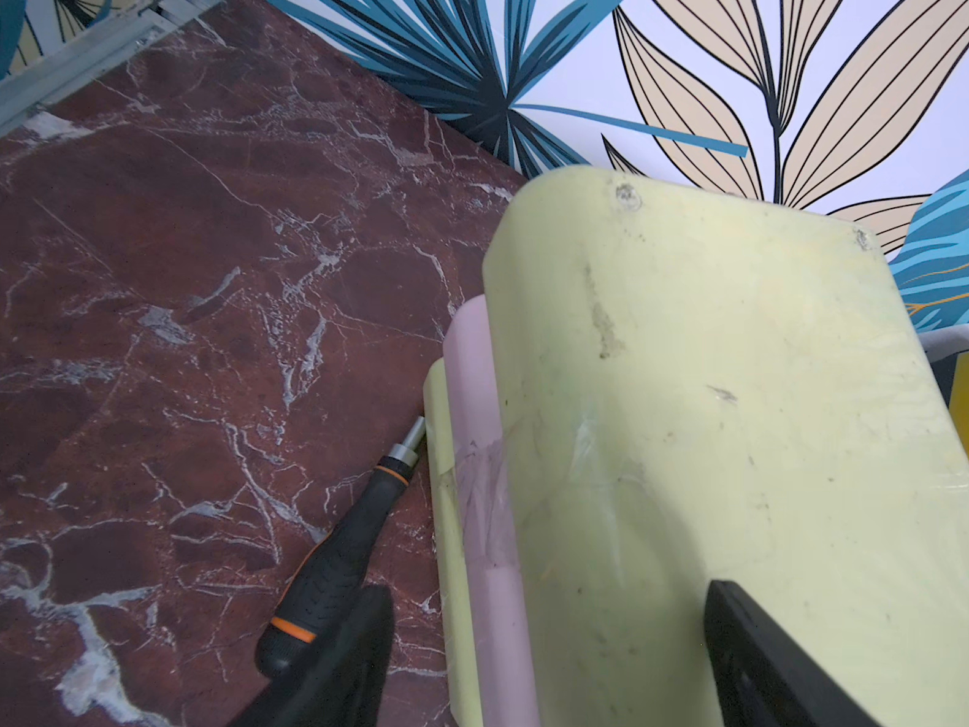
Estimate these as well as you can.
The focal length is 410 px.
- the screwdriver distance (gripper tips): 19.4 centimeters
